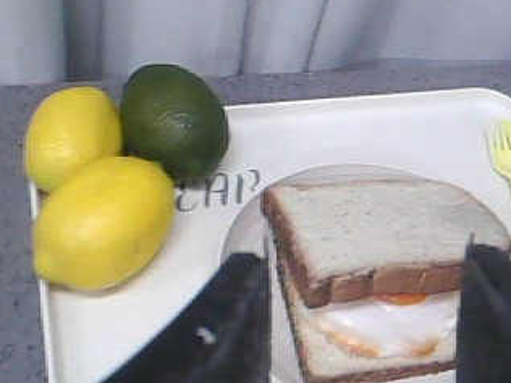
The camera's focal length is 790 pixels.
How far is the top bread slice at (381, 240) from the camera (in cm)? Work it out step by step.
Physical size ≈ 14.3 cm
Endpoints: (277, 246), (507, 233)
Size in pixels = √((507 − 277)² + (246 − 233)²) = 230 px
Depth = focal length × physical size ÷ size in pixels = 790 × 14.3 ÷ 230 = 49.1 cm
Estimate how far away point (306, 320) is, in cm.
43.6
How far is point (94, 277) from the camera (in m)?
0.429
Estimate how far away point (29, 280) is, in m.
0.453
